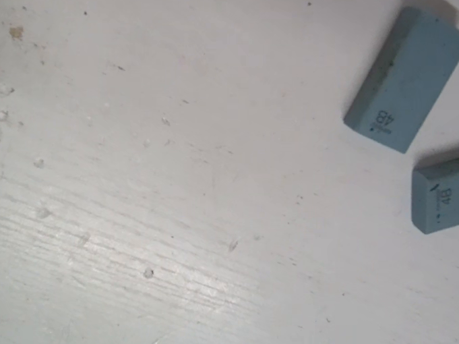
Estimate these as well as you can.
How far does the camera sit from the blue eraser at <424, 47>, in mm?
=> 156mm
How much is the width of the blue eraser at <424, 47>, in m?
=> 0.026m
